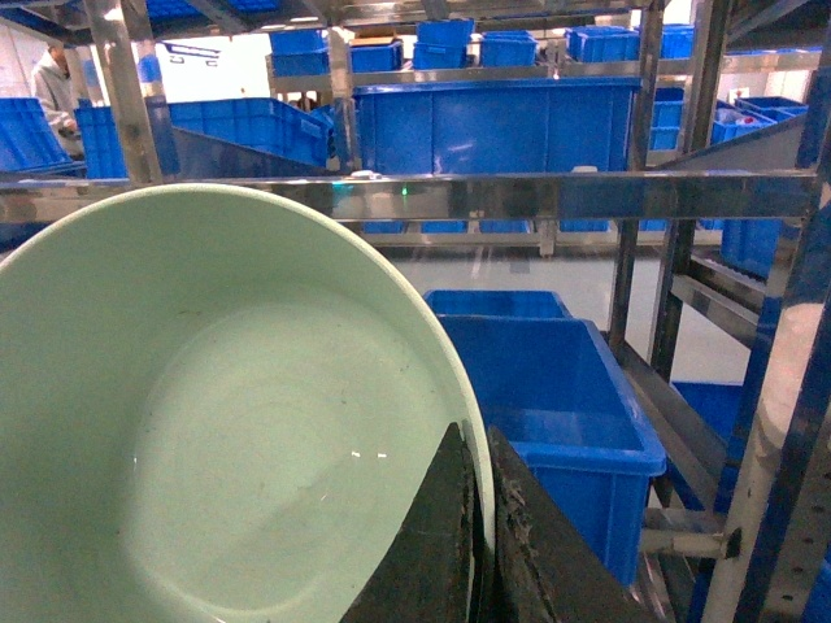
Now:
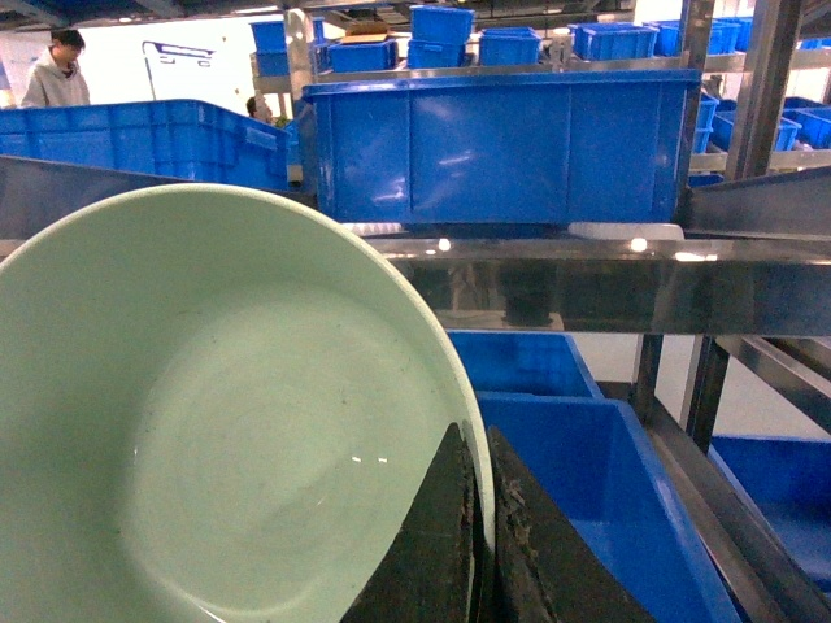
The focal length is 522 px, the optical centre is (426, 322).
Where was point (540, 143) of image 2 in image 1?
[527, 131]
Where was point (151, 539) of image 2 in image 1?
moved
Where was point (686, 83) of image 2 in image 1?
[631, 87]
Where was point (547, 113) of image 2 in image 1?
[531, 109]
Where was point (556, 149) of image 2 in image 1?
[538, 136]
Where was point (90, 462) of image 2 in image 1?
moved
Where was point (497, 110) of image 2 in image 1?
[496, 107]
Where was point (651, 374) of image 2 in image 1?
[621, 323]
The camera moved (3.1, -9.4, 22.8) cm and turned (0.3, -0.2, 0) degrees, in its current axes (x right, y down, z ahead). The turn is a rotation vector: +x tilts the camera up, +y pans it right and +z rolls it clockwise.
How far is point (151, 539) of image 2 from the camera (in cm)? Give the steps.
In image 1: it moved, so can't triangulate
Depth ~ 13.1 cm
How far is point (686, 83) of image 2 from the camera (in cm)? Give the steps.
In image 1: (631, 87)
Lens distortion: small
Without the rotation = (631, 87) rotated by (-0.3, 0.2, 0) degrees = (633, 90)
Shift in x = 633 - 686 = -53 px
Pixels from centre = 633 - 426 = 207 px
Depth = (focal length * move right - pixels from centre * move ahead) / shift = (522 * 3.1 - 207 * 22.8) / (-53) = (1618.2 - 4719.6) / (-53) = -3101.4 / (-53) = 58.5 cm
